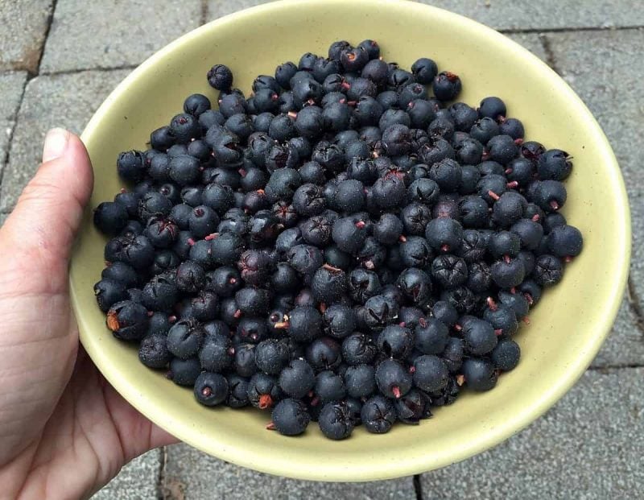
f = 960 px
true width of the pile of berries (cm): 16.0
